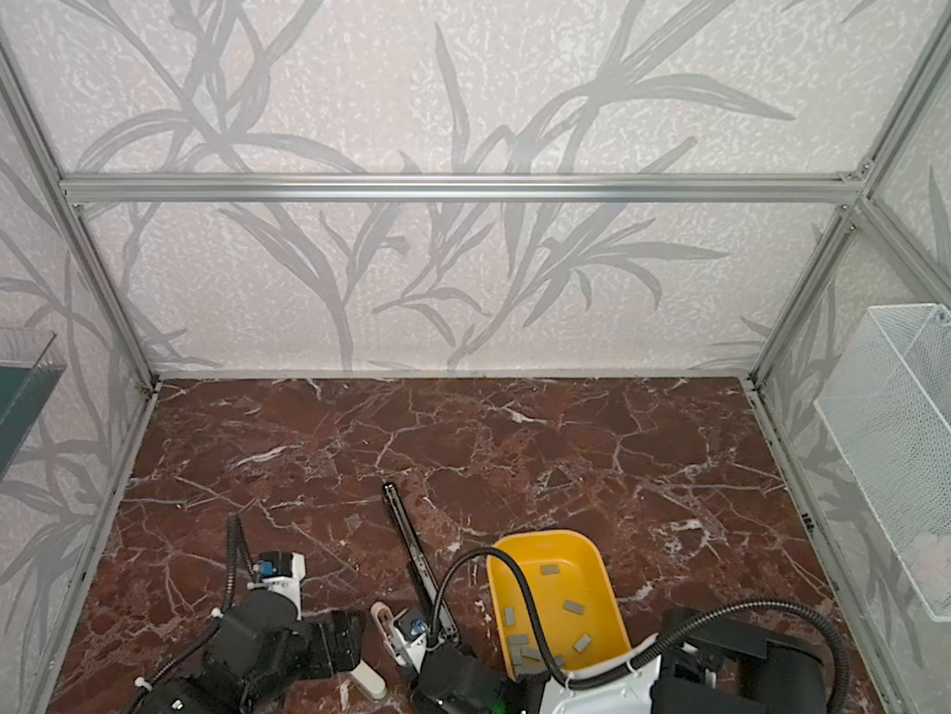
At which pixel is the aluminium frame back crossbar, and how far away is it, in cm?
(404, 187), 98.2 cm
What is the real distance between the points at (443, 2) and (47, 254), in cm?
66.8
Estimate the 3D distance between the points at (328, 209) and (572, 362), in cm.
55.4
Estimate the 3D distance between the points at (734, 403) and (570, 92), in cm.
64.8
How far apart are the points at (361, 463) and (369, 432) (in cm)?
7.0
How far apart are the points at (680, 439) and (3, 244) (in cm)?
109.7
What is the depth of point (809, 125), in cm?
92.0
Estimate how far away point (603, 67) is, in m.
0.862
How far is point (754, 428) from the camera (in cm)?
116.6
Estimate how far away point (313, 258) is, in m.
1.080
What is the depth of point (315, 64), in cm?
85.3
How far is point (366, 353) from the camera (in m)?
1.248
